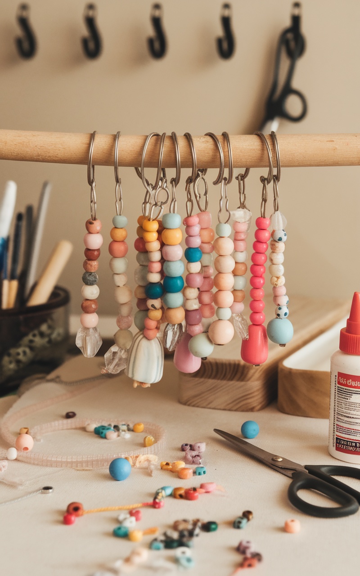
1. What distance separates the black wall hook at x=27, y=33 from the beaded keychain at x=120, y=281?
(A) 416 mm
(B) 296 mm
(A) 416 mm
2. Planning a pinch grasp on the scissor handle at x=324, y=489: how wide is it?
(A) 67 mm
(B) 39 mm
(B) 39 mm
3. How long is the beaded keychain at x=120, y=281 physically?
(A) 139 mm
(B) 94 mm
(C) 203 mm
(A) 139 mm
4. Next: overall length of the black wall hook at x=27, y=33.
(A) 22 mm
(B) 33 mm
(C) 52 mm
(C) 52 mm
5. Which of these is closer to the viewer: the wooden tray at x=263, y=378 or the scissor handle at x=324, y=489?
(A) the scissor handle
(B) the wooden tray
(A) the scissor handle
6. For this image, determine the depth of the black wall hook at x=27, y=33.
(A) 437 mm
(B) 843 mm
(B) 843 mm
